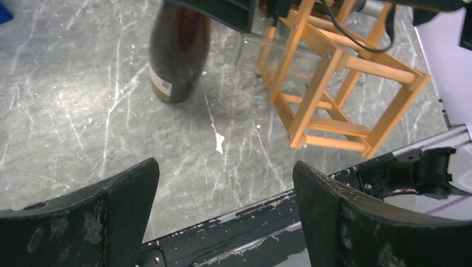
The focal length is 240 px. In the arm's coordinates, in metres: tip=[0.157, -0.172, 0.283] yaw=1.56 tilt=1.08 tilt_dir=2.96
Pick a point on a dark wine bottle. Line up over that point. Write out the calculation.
Dark wine bottle: pixel (179, 44)
Where the gripper would land: (181, 170)
Gap right in the picture ≈ -0.026 m
Gap up in the picture ≈ 0.128 m
Picture right, in the arm's axes = (cos(yaw), sin(yaw)) = (cos(1.56), sin(1.56)) = (0.011, 1.000)
Picture up, in the arm's axes = (-sin(yaw), cos(yaw)) = (-1.000, 0.011)
Move = gap right × picture right + gap up × picture up = -0.026 × (0.011, 1.000) + 0.128 × (-1.000, 0.011) = (-0.128, -0.025) m
Goal = tip + move = (0.157, -0.172) + (-0.128, -0.025) = (0.029, -0.197) m
Length of the move = √((-0.128)² + (-0.025)²) = 0.130 m
Lined up before the move (within 0.02 m)? 0.130 ≥ 0.02, so no
